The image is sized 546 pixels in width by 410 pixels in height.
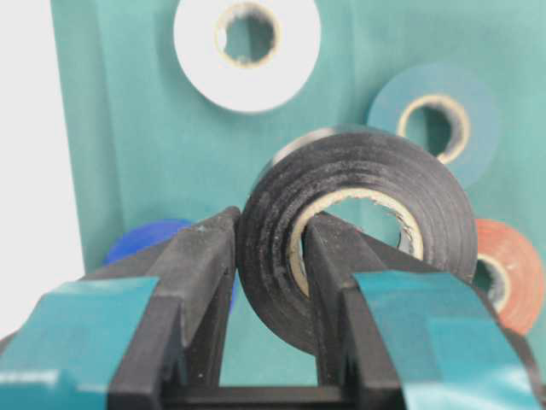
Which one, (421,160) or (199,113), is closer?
(421,160)

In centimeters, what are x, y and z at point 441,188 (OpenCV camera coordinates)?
(4.9, -0.4, 15.1)

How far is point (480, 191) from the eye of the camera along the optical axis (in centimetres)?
31.1

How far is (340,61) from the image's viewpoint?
0.306 m

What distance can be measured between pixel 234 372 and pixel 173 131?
0.476 feet

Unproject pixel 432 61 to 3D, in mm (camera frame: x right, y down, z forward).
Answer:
(94, -79, 306)

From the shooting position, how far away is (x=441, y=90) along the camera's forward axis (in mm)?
290

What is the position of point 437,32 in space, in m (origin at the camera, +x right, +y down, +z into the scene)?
(0.097, -0.095, 0.305)

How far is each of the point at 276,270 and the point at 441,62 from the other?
20.5 cm

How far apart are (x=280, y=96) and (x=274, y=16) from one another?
4.2 cm

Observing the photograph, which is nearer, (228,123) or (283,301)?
(283,301)

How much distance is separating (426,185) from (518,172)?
0.190 metres

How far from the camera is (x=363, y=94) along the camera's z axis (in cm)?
30.8

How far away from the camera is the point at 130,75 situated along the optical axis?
1.009 ft

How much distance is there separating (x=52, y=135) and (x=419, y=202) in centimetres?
19.4

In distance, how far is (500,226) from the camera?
0.294 metres

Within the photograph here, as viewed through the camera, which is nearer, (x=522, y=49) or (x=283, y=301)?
(x=283, y=301)

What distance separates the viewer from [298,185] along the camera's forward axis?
0.149 meters

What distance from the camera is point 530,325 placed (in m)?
0.298

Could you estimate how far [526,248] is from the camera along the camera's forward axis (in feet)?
0.963

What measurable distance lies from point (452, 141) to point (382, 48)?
0.214ft
